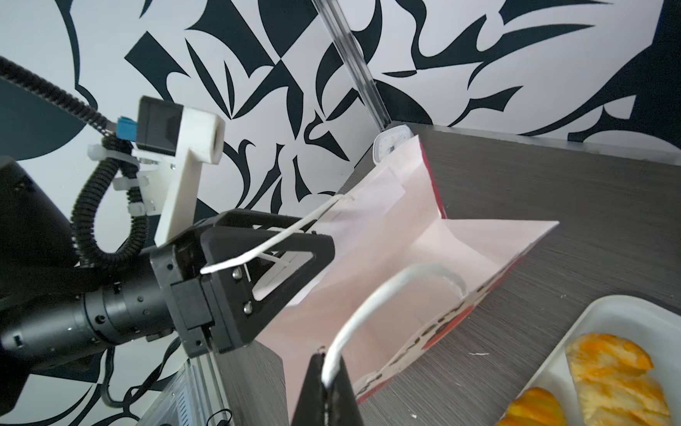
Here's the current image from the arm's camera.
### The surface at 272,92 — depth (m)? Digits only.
0.568

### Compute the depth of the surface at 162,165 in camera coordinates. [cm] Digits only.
16.4

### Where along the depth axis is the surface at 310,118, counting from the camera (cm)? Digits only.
64.3

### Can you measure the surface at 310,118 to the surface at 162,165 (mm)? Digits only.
516

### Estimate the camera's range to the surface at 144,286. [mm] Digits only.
159

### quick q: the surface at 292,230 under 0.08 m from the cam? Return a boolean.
False

